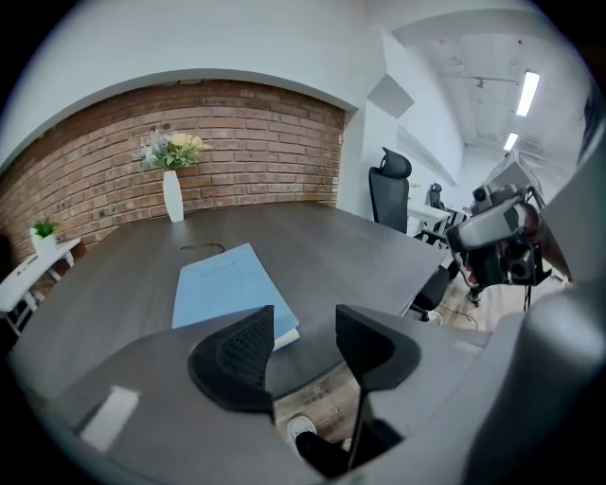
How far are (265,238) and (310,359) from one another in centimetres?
32.3

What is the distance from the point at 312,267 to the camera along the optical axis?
288 millimetres

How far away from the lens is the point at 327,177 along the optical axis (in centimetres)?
96.0

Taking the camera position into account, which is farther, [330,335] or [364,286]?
[364,286]

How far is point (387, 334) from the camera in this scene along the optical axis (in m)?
0.049

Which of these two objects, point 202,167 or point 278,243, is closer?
point 278,243

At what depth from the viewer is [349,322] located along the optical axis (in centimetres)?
7.3

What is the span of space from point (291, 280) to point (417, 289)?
0.245 metres

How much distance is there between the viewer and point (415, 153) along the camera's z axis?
55.37 inches

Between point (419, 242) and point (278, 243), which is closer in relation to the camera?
point (278, 243)

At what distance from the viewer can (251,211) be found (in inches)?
25.16

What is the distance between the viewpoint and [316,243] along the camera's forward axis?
1.255 feet

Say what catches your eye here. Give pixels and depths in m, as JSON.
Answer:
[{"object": "notebook", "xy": [227, 290], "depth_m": 0.199}]

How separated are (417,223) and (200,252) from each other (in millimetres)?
2609

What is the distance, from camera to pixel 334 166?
3.127 ft

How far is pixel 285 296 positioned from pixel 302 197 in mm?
809

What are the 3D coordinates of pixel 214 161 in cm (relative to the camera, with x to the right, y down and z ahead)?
(-45.2, -39.8, 59.1)

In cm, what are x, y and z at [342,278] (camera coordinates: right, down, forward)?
(7.1, 7.1, 26.1)
